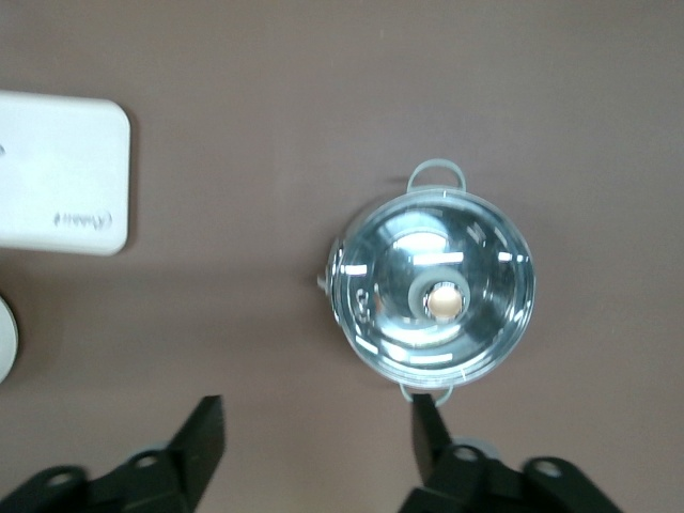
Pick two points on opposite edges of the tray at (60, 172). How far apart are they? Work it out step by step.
Actual size: about 22.7 cm
Edges: (61, 252), (66, 97)
Size in the image = sqrt((66 - 61)^2 + (252 - 97)^2) = 155 px
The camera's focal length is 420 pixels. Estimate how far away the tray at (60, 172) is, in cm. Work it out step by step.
Depth = focal length * actual size / size in the image = 420 * 22.7 / 155 = 61.5 cm
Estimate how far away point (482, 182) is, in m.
0.606
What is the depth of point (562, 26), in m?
0.577
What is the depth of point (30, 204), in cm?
60.9
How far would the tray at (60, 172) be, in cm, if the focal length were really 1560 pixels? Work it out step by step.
Depth = focal length * actual size / size in the image = 1560 * 22.7 / 155 = 228.5 cm
